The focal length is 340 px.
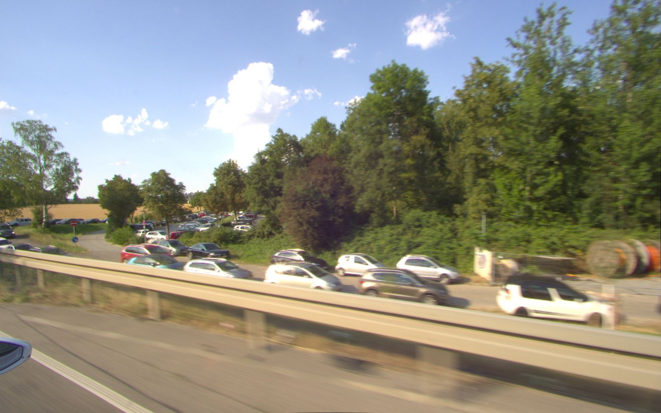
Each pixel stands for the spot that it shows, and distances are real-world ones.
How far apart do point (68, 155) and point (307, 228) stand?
44078 millimetres

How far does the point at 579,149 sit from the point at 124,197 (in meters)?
58.8

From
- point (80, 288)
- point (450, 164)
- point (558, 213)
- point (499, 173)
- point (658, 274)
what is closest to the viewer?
point (80, 288)

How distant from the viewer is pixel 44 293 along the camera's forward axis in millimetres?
6224

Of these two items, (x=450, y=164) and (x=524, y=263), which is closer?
(x=524, y=263)

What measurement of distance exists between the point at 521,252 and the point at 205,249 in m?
25.3

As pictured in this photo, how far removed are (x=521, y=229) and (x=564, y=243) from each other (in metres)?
3.14

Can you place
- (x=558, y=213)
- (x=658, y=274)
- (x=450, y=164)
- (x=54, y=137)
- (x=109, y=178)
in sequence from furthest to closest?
(x=109, y=178) → (x=54, y=137) → (x=450, y=164) → (x=558, y=213) → (x=658, y=274)

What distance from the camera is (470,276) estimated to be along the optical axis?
2266 cm

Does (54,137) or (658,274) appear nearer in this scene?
(658,274)

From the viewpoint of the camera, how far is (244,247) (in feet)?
112

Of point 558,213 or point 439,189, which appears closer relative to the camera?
point 558,213

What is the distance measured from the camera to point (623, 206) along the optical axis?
26.0 m

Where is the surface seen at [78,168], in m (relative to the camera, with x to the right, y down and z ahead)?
(-37.63, -6.34, 50.44)

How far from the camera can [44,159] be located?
154 ft

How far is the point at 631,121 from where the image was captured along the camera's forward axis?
78.0 feet

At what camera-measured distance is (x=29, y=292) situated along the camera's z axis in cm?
667

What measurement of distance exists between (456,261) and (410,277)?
1125 cm

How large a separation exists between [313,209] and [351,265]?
21.3 ft

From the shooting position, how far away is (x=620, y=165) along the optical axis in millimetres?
28313

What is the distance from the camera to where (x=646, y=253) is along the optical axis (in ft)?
73.3

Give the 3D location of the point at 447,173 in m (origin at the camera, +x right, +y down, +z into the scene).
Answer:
(14.26, -4.56, 41.22)

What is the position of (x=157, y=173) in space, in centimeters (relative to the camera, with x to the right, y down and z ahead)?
(-2030, -442, 3954)
